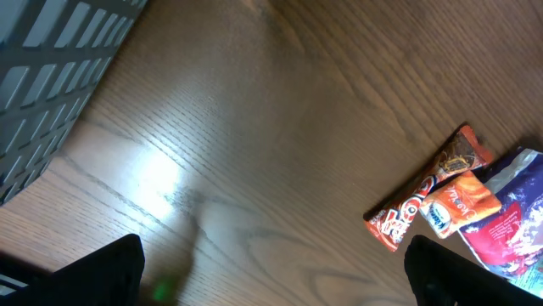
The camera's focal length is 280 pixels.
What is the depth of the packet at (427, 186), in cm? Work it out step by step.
Real size ≈ 17.1 cm
Endpoints: (375, 236), (477, 141)
Size in the image = √((477 - 375)² + (236 - 141)²) = 139 px
Depth = focal length × real size / size in the image = 280 × 17.1 / 139 = 34.4 cm
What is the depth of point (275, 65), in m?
0.294
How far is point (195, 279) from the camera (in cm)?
36.1
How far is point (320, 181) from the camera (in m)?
0.341
